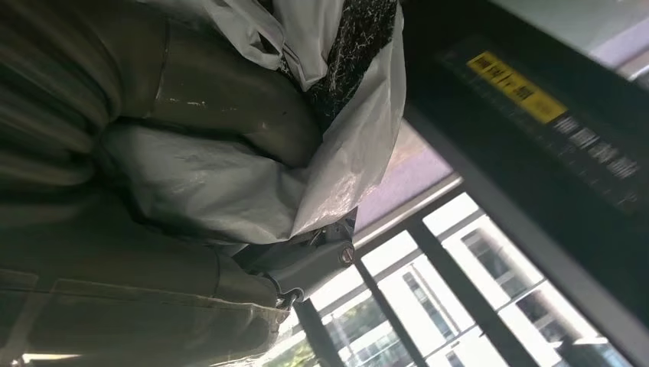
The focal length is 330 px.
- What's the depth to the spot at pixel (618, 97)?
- 11.8 in
